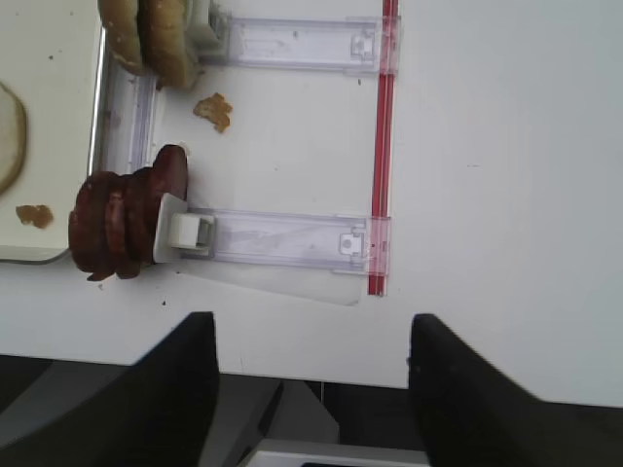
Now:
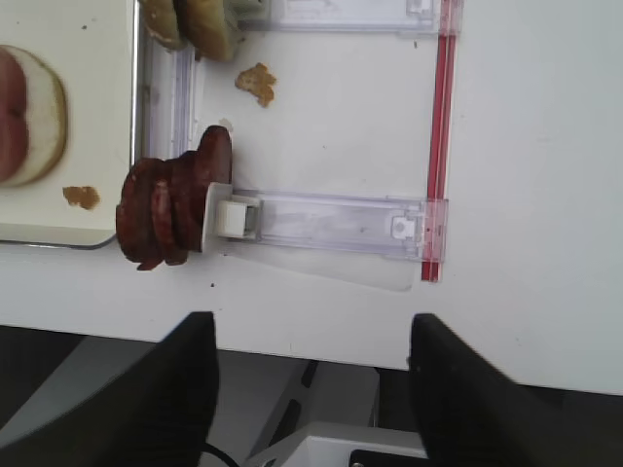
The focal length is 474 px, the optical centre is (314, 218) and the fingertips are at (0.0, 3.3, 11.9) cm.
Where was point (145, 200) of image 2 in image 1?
[99, 209]
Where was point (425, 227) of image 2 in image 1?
[371, 243]
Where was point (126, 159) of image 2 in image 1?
[83, 177]
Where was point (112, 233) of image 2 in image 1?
[64, 249]
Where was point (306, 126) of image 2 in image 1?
[259, 151]
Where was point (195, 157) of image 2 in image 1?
[150, 172]
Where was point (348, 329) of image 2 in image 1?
[298, 344]
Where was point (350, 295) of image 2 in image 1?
[301, 310]
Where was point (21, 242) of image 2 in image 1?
out of view
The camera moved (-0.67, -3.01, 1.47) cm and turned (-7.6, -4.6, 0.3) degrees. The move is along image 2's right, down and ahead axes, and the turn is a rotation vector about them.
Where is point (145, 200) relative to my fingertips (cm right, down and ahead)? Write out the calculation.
Same point in image 1: (99, 209)
Lens distortion: small
With the camera's turn undone = (99, 209) rotated by (7.6, 4.6, -0.3) degrees = (141, 148)
Parallax in y = 148 - 200 = -52 px
Pixels from centre = 148 - 218 = -70 px
Depth = (focal length * move down - pixels from centre * move ahead) / parallax = (474 * (-3.01) - (-70) * 1.47) / (-52) = (-1426.74 - (-102.9)) / (-52) = -1323.84 / (-52) = 25.5 cm
Right of the camera = (x - centre x) * depth / focal length = (145 - 314) * 25.5 / 474 = -9.1 cm
Down from the camera = (y - centre y) * depth / focal length = (200 - 218) * 25.5 / 474 = -1.0 cm
Offset = (right, down, depth) - fingertips = (-9.1, -1.0, 25.5) - (0.0, 3.3, 11.9) = (-9.1, -4.3, 13.6) cm
Would closing now pinch that exact spot? no
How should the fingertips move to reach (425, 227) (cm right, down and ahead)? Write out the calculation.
Same point in image 1: (371, 243)
Lens distortion: small
With the camera's turn undone = (371, 243) rotated by (7.6, 4.6, -0.3) degrees = (410, 179)
Parallax in y = 179 - 227 = -48 px
Pixels from centre = 179 - 218 = -39 px
Depth = (focal length * move down - pixels from centre * move ahead) / parallax = (474 * (-3.01) - (-39) * 1.47) / (-48) = (-1426.74 - (-57.33)) / (-48) = -1369.41 / (-48) = 28.5 cm
Right of the camera = (x - centre x) * depth / focal length = (425 - 314) * 28.5 / 474 = 6.7 cm
Down from the camera = (y - centre y) * depth / focal length = (227 - 218) * 28.5 / 474 = 0.5 cm
Offset = (right, down, depth) - fingertips = (6.7, 0.5, 28.5) - (0.0, 3.3, 11.9) = (6.7, -2.8, 16.6) cm
Would closing now pinch that exact spot? no
